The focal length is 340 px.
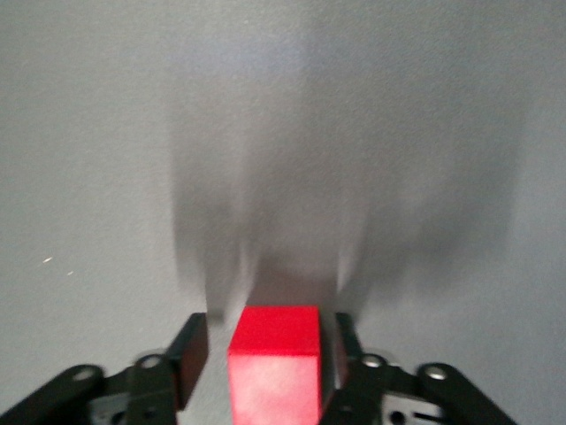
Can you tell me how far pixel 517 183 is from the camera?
0.469 feet

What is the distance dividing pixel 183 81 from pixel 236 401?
129 mm

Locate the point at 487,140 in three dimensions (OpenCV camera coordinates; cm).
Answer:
(8.4, -3.0, 14.0)

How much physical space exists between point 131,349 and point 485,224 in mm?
179

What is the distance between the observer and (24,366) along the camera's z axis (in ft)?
0.591

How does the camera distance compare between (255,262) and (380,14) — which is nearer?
(380,14)

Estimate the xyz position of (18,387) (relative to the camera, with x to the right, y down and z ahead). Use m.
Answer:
(-0.144, 0.093, 0.183)

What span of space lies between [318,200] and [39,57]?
136 millimetres

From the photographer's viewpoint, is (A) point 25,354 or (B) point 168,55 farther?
(A) point 25,354

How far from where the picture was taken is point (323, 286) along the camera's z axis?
0.159 metres

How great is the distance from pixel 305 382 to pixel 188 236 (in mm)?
81

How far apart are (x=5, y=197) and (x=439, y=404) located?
19.7 cm

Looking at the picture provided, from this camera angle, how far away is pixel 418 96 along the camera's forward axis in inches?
5.47

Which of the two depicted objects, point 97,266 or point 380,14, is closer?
point 380,14

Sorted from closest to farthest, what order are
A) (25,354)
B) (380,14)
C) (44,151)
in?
1. (380,14)
2. (44,151)
3. (25,354)

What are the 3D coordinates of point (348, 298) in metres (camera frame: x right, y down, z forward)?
(0.030, 0.039, 0.159)

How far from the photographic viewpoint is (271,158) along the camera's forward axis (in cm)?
14.8

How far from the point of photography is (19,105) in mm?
152

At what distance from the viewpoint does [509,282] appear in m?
0.152

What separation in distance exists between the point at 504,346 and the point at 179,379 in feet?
0.476

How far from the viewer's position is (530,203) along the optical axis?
14.4 centimetres

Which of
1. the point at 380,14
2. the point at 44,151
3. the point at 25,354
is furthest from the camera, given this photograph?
the point at 25,354

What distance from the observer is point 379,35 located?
0.135 m
